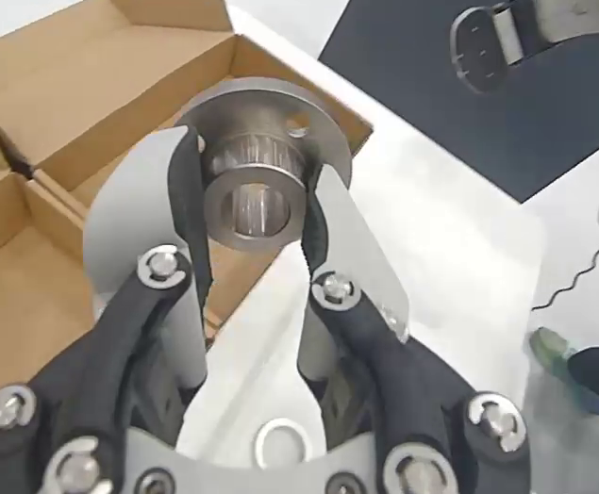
Compute the depth of the surface at (574, 311) in camera coordinates. Round it. Tell me briefly.
=> Maybe 167cm.
Compute the depth of the surface at (357, 68) in camera coordinates. Round it. Tell me briefly.
=> Maybe 130cm.
Compute the depth of the surface at (306, 390) in camera coordinates. Round it. Tell me briefly.
=> Maybe 44cm.
Compute the depth of the surface at (356, 184) in camera coordinates. Round it. Tell me briefly.
=> Maybe 59cm.
Compute the depth of the surface at (35, 354) in camera coordinates. Round it. Tell me briefly.
=> Maybe 36cm.
